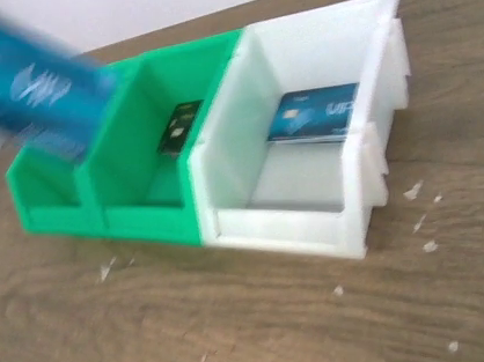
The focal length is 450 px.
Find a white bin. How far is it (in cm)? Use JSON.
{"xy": [303, 198], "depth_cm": 35.3}
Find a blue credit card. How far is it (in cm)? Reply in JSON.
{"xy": [310, 115], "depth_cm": 37.6}
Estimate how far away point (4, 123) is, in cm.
20.7
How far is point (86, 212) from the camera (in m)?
0.416
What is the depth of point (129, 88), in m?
0.427
